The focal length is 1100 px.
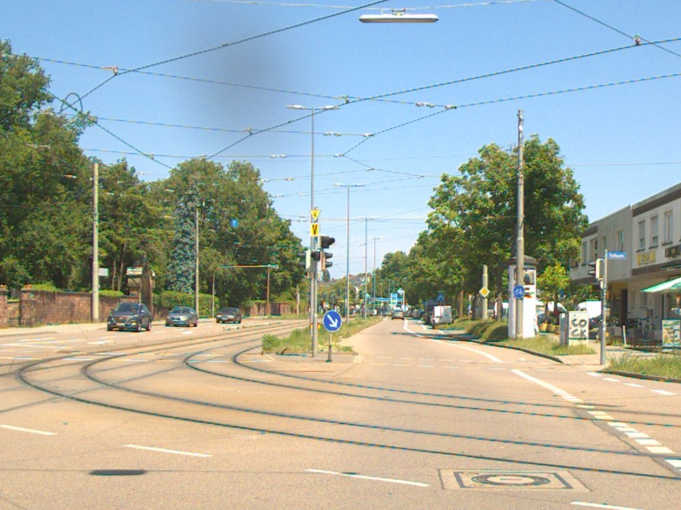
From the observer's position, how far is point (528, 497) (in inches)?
332

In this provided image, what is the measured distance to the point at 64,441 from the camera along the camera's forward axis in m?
12.0

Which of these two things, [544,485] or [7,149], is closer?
[544,485]

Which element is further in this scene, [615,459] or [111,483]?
[615,459]

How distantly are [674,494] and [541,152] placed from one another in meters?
51.8

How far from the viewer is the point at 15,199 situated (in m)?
81.0

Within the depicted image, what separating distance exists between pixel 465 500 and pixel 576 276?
231 feet

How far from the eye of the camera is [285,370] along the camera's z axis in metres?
26.9

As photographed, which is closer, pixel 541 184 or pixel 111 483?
pixel 111 483

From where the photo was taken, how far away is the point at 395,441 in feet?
40.7

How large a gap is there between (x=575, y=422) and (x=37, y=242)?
234 ft

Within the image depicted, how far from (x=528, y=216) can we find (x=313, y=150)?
15313mm

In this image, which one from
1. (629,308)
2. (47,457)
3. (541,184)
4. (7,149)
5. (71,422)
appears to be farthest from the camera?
(7,149)

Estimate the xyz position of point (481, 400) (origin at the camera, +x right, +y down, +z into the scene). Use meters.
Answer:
(2.41, 2.37, 18.55)

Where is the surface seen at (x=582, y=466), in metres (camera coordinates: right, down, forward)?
(2.33, 1.95, 10.36)

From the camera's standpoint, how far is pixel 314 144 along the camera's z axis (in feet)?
166

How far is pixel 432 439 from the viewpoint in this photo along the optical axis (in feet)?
41.5

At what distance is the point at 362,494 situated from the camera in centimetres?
857

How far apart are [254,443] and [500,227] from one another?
49.8 metres

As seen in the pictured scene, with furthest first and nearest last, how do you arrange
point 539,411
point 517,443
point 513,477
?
point 539,411
point 517,443
point 513,477

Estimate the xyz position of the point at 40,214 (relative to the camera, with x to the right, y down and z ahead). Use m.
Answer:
(-21.67, -2.75, 82.18)

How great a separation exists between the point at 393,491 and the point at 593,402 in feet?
33.7

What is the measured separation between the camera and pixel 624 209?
2348 inches
